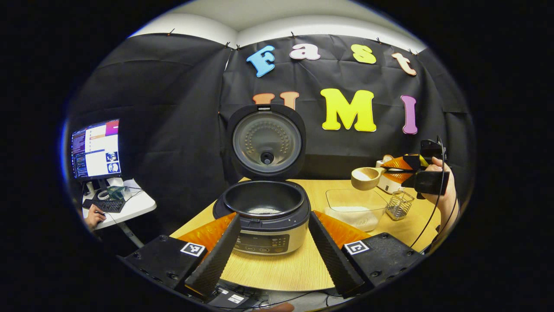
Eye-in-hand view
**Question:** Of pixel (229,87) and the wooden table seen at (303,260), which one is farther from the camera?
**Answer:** Pixel (229,87)

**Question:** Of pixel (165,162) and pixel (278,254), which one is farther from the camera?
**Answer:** Pixel (165,162)

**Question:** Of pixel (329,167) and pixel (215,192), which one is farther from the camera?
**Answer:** Pixel (215,192)

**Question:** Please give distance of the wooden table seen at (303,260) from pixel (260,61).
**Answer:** Roughly 48.0 inches

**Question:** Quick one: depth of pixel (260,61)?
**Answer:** Roughly 30.7 inches

